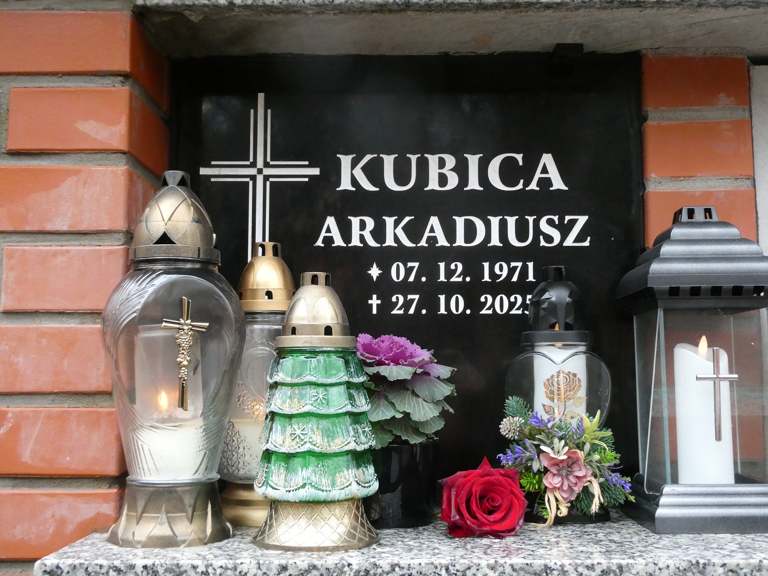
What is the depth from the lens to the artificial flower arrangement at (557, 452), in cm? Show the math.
Edges: (497, 457), (619, 457)
True span parallel to the image plane ~ 12.3 cm
Span in the image = 619 - 497 = 122 px
Focal length ~ 890 px
Distance from the camera = focal length * true span / span in the image = 890 * 12.3 / 122 = 89.7 cm
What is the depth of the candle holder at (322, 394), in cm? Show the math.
Edges: (315, 272), (315, 550)
True span parallel to the image plane ~ 26.0 cm
Span in the image = 550 - 272 = 278 px
Distance from the camera = focal length * true span / span in the image = 890 * 26.0 / 278 = 83.2 cm
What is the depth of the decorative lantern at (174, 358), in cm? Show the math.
Edges: (172, 169), (172, 547)
True span parallel to the image plane ~ 35.8 cm
Span in the image = 547 - 169 = 378 px
Distance from the camera = focal length * true span / span in the image = 890 * 35.8 / 378 = 84.3 cm
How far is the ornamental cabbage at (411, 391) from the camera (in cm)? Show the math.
Edges: (383, 335), (383, 447)
True span parallel to the image plane ~ 11.6 cm
Span in the image = 447 - 335 = 112 px
Distance from the camera = focal length * true span / span in the image = 890 * 11.6 / 112 = 92.2 cm
